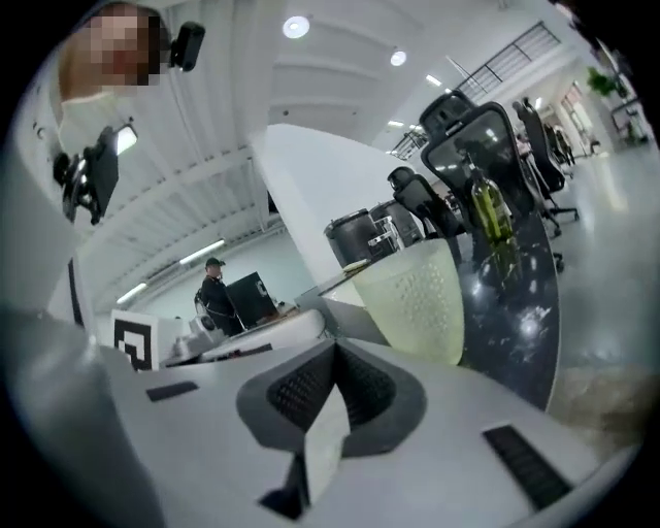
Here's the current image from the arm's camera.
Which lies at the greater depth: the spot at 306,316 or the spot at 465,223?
the spot at 465,223
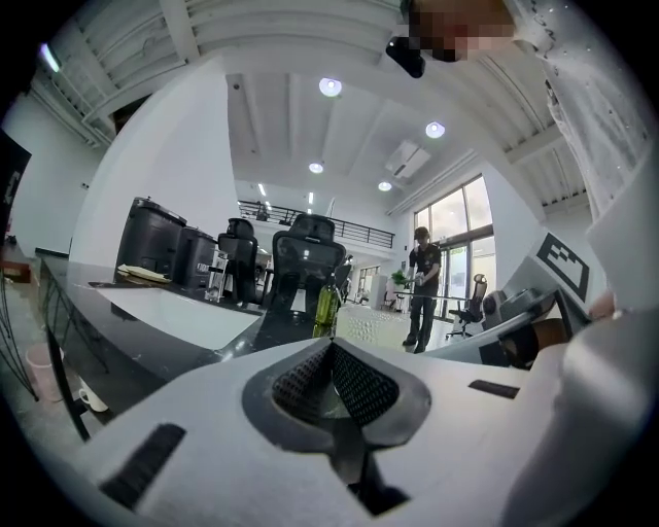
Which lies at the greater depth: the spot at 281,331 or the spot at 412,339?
the spot at 412,339
